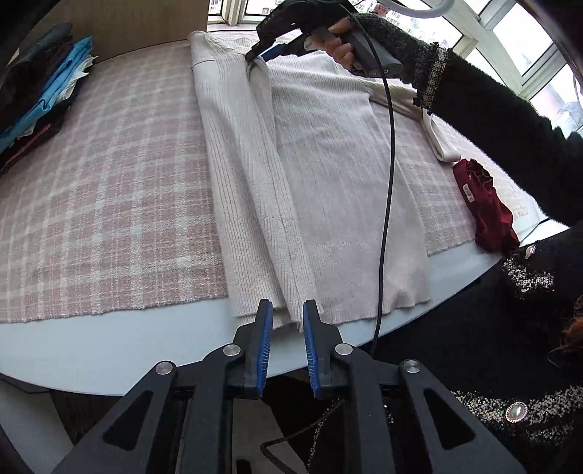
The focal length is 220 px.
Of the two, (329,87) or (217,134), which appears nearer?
(217,134)

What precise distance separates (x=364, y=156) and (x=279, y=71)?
22.2 cm

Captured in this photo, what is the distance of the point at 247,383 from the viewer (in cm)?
6.3

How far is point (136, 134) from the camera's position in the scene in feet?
0.671

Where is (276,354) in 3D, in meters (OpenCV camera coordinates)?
(-0.010, 0.094, 0.178)

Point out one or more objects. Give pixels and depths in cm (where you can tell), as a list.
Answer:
- pink plaid cloth [102,190]: 17.6 cm
- dark red garment [485,208]
- cream ribbed sweater [328,175]: 24.3 cm
- black cable [390,182]

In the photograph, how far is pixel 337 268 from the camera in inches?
8.34

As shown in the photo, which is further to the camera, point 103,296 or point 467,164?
point 467,164

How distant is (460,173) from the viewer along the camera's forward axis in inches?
12.97

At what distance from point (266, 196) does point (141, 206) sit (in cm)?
12.6

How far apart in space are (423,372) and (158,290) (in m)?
0.193

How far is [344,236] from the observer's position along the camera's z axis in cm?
22.4

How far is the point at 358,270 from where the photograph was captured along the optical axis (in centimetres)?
21.7

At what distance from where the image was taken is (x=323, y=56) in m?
0.365

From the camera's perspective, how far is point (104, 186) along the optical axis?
177 mm

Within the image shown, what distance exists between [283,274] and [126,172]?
20.2cm

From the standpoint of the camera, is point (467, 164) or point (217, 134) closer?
point (217, 134)

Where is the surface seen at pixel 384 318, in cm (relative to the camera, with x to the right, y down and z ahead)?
(10.3, 7.7, 21.3)
